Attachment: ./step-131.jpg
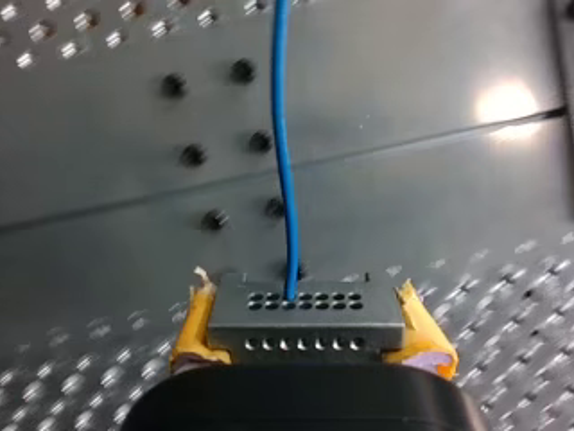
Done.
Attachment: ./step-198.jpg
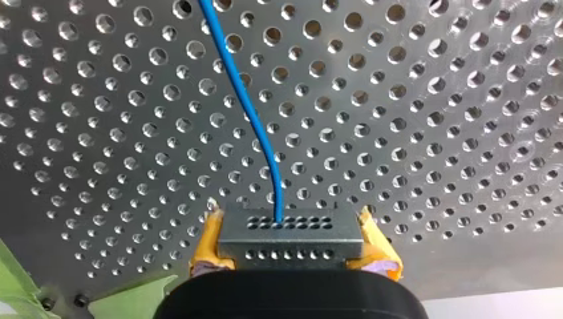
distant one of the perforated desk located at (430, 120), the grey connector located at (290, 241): the perforated desk
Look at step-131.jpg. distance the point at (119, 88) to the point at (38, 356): 0.13 m
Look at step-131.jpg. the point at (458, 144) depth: 0.23 m
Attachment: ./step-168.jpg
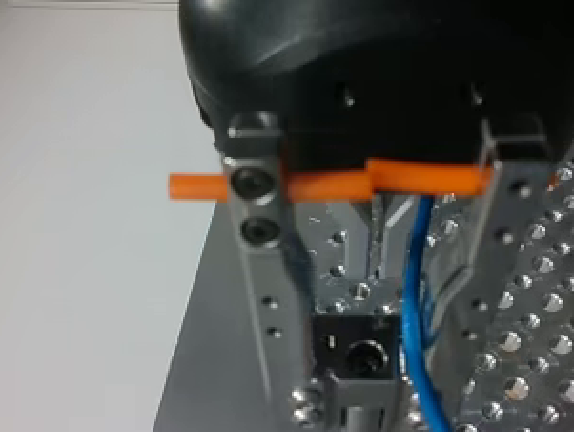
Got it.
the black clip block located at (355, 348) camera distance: 0.09 m
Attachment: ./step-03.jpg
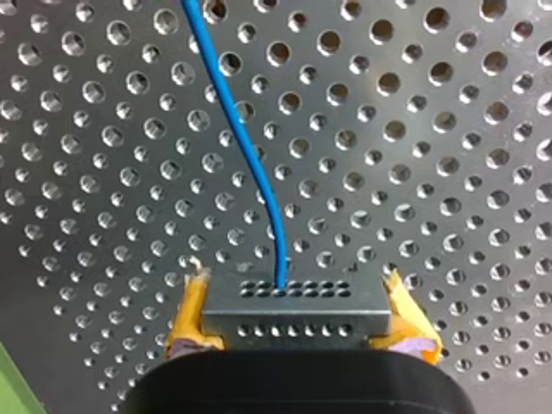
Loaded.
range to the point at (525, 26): 0.19 m
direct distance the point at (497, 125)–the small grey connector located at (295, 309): 0.14 m
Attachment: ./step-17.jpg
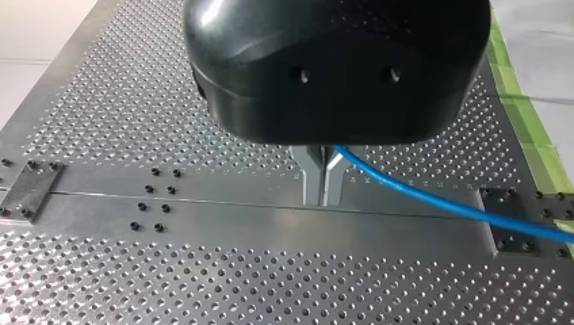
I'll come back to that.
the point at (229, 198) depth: 0.55 m
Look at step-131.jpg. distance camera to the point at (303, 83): 0.23 m
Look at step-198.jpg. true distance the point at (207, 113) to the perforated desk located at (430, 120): 0.13 m
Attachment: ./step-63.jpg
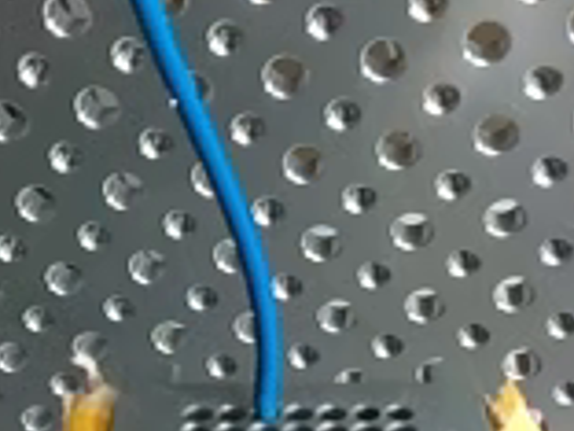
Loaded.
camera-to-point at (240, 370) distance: 0.27 m
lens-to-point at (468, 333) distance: 0.26 m
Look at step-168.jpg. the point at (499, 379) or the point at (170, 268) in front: the point at (499, 379)
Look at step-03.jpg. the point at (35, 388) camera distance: 0.33 m
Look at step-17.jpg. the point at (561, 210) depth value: 0.55 m
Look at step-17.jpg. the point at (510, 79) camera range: 0.73 m
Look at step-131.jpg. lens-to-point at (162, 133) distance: 0.24 m
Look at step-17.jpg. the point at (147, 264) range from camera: 0.48 m
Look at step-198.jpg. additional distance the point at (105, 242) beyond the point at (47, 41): 0.08 m
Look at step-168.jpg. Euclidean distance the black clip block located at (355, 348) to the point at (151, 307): 0.19 m
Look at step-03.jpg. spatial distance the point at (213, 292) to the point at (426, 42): 0.14 m
